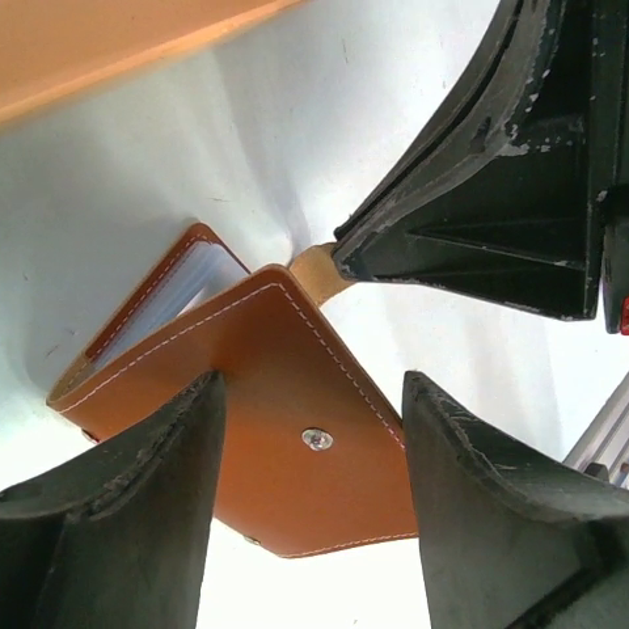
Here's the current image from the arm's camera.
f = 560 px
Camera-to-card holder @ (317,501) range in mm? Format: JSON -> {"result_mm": 175}
